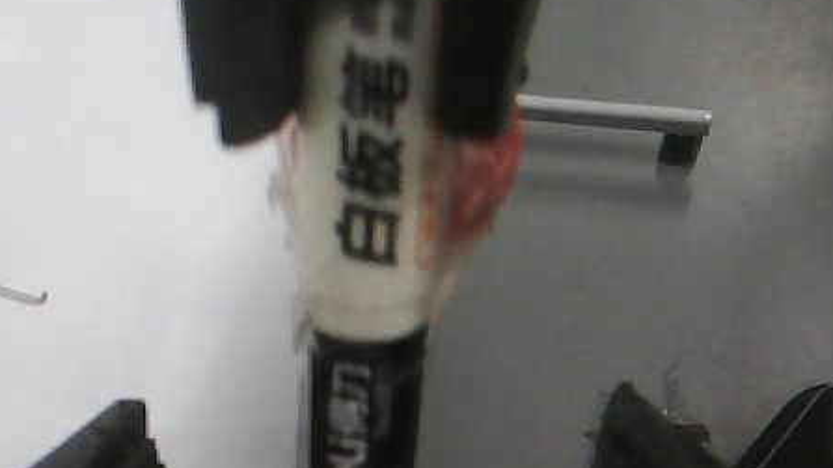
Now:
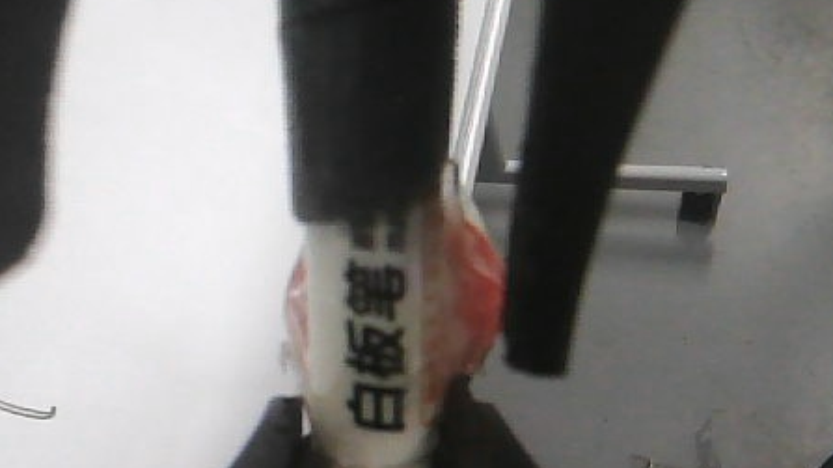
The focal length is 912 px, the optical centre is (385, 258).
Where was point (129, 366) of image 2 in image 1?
[120, 257]
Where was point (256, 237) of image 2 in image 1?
hidden
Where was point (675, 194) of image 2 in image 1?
[657, 135]
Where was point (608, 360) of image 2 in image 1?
[582, 298]
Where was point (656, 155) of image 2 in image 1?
[641, 96]
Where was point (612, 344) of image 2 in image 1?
[587, 282]
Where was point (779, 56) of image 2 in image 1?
[769, 2]
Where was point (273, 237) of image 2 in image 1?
hidden
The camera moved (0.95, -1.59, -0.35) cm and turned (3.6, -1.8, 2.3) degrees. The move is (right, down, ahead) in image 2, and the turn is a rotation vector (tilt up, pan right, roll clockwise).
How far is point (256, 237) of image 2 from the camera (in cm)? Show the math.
In image 1: hidden, so can't triangulate
Estimated depth ≈ 39.9 cm
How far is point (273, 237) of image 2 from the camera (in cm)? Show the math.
In image 1: hidden, so can't triangulate
Estimated depth ≈ 40.6 cm
